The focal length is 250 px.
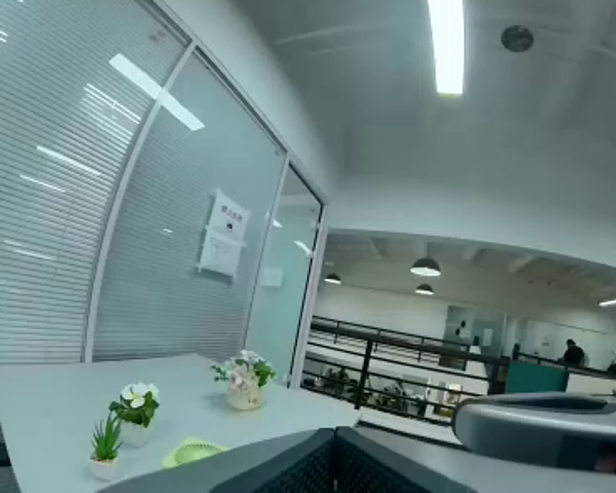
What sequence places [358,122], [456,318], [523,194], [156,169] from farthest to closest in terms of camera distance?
[456,318]
[358,122]
[523,194]
[156,169]

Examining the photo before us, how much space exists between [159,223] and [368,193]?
2.328m

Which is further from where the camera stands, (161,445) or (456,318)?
(456,318)

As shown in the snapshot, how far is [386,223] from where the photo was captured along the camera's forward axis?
9.017ft

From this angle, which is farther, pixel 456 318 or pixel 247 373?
pixel 456 318

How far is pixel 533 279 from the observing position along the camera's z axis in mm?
3923

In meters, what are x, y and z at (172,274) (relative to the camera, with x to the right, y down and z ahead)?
(-0.700, 0.123, 1.245)

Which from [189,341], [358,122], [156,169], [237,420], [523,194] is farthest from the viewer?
[358,122]

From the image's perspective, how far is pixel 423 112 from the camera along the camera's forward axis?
2832 mm

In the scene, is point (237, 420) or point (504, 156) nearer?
point (237, 420)

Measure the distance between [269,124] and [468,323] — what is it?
4798mm

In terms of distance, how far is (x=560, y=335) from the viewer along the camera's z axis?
3376 mm

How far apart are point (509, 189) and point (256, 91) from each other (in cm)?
255.8

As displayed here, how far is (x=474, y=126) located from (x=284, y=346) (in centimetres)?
328.1

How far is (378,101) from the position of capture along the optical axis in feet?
9.098

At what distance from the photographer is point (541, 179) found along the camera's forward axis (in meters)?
2.140

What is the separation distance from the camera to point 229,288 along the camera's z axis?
64.05 inches

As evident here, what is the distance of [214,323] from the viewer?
4.918 ft

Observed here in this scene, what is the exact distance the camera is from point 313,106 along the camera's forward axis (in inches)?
97.06

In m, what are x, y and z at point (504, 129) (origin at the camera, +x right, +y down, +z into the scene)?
(2.170, -1.467, 2.404)

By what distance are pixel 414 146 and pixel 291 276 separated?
2.076m

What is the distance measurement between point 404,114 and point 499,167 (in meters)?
1.251

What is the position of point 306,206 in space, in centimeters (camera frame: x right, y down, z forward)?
(-1.9, -41.7, 267.3)
